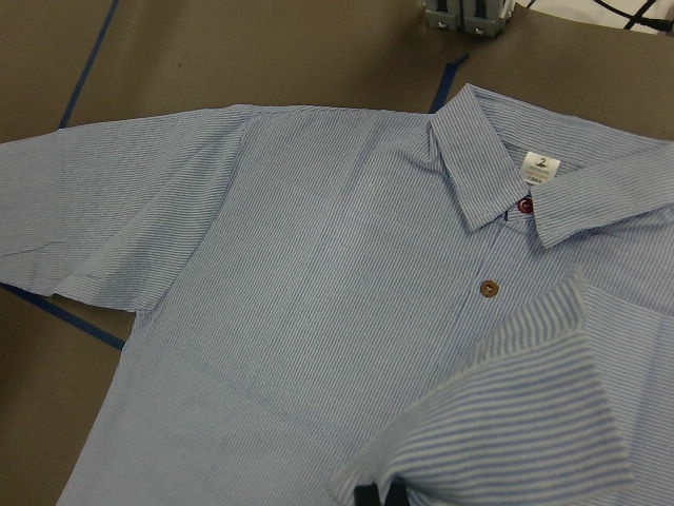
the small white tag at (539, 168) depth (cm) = 38.5
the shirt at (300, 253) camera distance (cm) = 42.9
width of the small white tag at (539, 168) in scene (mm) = 25
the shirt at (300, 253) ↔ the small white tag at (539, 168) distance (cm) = 20.9
